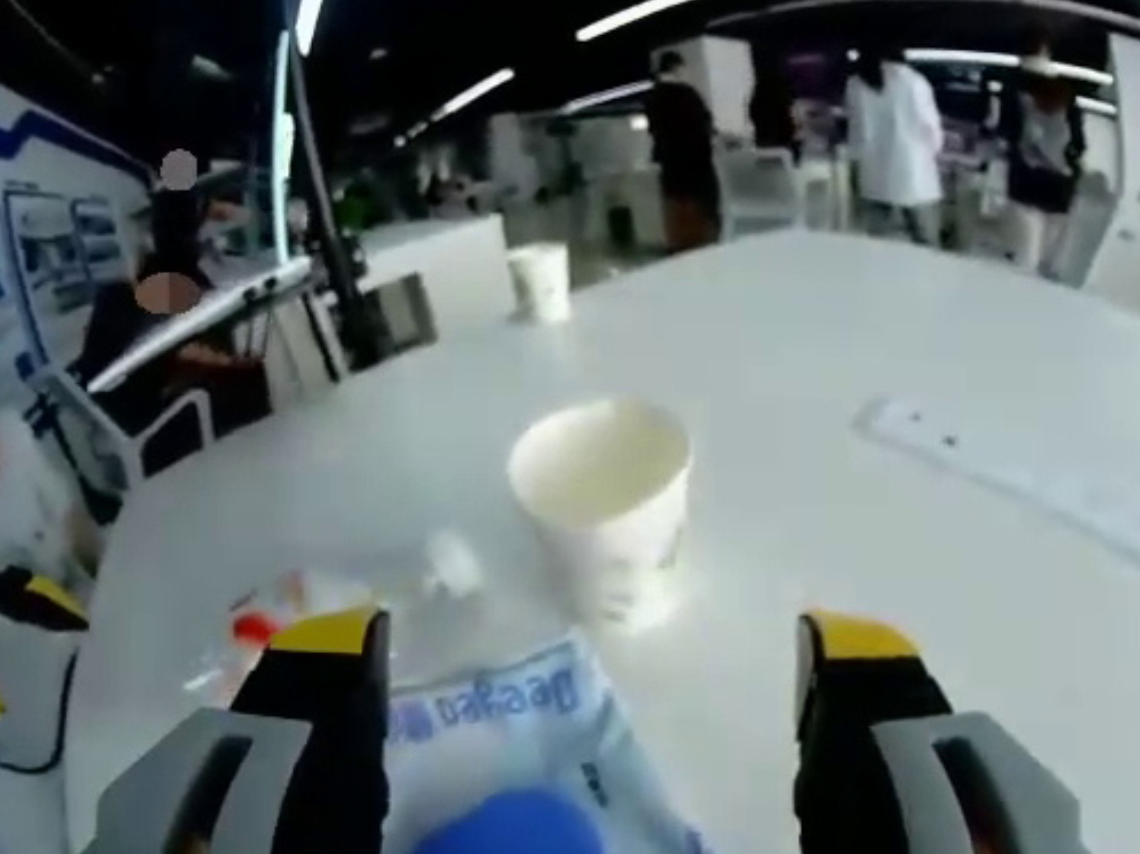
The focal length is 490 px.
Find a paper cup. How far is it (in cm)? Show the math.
Pixel: (541, 264)
Opposite edges: (539, 243), (539, 321)
Size in pixels = 321 - 243 = 78 px
Physical size ≈ 9.0 cm
Distance from the camera = focal length · physical size / size in pixels = 490 · 9.0 / 78 = 56.5 cm
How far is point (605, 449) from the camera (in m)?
0.20
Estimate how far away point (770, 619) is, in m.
0.18
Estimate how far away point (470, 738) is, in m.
0.14
